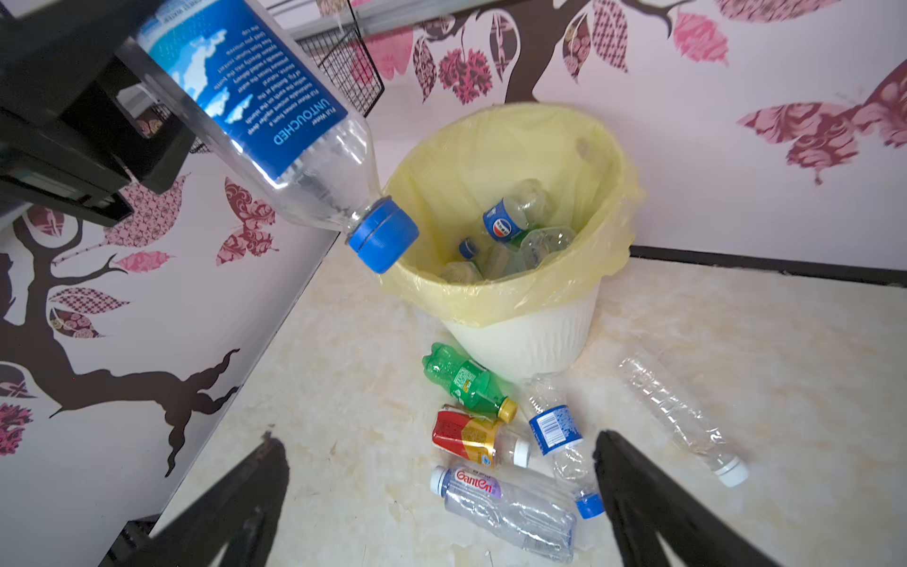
> A tool is carried from the white cap near (x=732, y=473) straight over to the blue cap near (x=385, y=235). Does it head right or left in the picture?
left
> To carry the blue cap near (x=385, y=235) over to the white cap near (x=732, y=473), should the arm head toward the left side of the frame?
no
> Which way should the camera pan to bring the blue-labelled bottle near (x=212, y=54) to the middle of the frame: right or left?
left
> To close the horizontal gap between the blue-labelled bottle near (x=212, y=54) and the gripper by moving only the blue-labelled bottle near (x=212, y=54), should it be shifted left or right?
right
> Pulled directly away from the camera, would the white cap near (x=732, y=473) lead the way ahead of the blue-labelled bottle near (x=212, y=54)?
yes
